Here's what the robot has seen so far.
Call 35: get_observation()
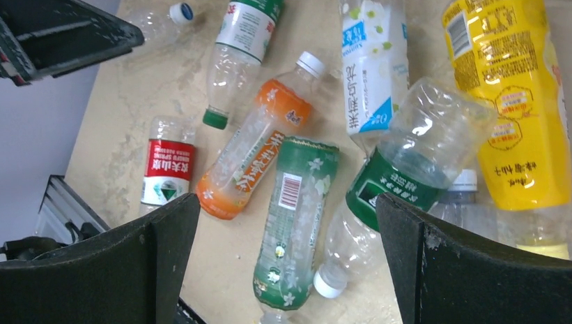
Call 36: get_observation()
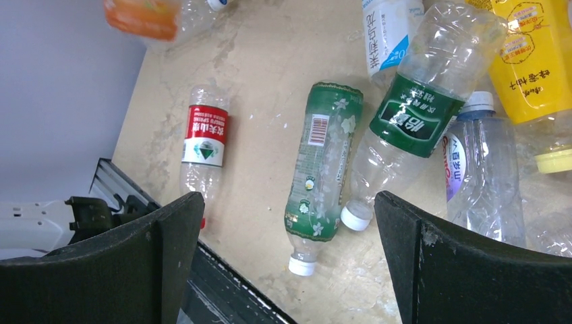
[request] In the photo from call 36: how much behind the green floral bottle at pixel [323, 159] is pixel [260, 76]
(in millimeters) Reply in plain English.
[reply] 151 mm farther.
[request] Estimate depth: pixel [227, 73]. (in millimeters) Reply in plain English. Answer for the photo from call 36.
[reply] 512 mm, roughly.
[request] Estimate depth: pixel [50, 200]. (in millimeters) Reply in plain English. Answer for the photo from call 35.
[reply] It's roughly 679 mm from the lens.
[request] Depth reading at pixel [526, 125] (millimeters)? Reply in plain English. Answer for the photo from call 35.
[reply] The depth is 209 mm.
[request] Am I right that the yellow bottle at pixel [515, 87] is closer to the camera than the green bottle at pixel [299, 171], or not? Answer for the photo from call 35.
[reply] yep
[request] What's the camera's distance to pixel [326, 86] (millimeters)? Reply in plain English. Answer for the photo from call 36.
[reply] I'd estimate 318 mm.
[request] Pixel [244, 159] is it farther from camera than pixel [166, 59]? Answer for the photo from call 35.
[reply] nope
